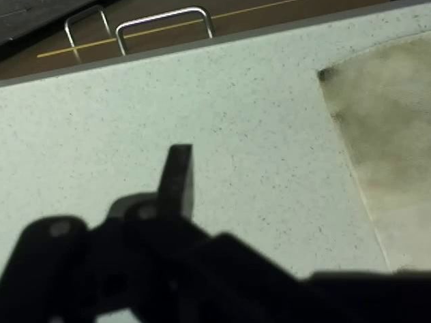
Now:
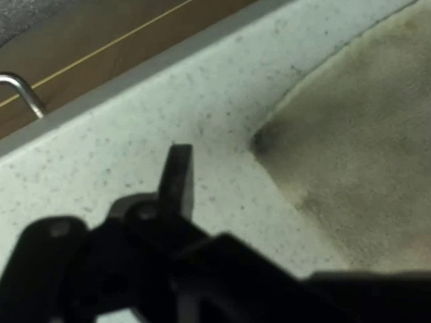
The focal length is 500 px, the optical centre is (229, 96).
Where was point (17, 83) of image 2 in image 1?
[205, 14]
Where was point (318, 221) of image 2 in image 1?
[341, 129]
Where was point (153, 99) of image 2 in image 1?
[281, 42]
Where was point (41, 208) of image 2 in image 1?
[213, 76]
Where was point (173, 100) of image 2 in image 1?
[290, 45]
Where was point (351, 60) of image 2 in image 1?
[380, 52]
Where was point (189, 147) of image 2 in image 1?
on the gripper
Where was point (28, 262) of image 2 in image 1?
on the gripper
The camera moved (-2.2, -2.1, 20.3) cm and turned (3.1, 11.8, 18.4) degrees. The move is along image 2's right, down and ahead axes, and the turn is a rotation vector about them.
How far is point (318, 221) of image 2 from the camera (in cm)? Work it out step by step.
Match in image 1: (341, 129)
Lens distortion: small
With the camera's turn undone = (341, 129) rotated by (-3.1, -11.8, -18.4) degrees = (247, 135)
Disparity in y = 135 - 221 = -86 px
Pixels from centre = 135 - 96 = 39 px
Depth = (focal length * move down - pixels from centre * move ahead) / disparity = (500 * (-2.1) - 39 * 20.3) / (-86) = (-1050 - 791.7) / (-86) = -1841.7 / (-86) = 21.4 cm
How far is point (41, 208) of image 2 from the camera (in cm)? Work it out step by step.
Match in image 1: (213, 76)
Lens distortion: small
With the camera's turn undone = (213, 76) rotated by (-3.1, -11.8, -18.4) degrees = (108, 126)
Disparity in y = 126 - 208 = -82 px
Pixels from centre = 126 - 96 = 30 px
Depth = (focal length * move down - pixels from centre * move ahead) / disparity = (500 * (-2.1) - 30 * 20.3) / (-82) = (-1050 - 609) / (-82) = -1659 / (-82) = 20.2 cm
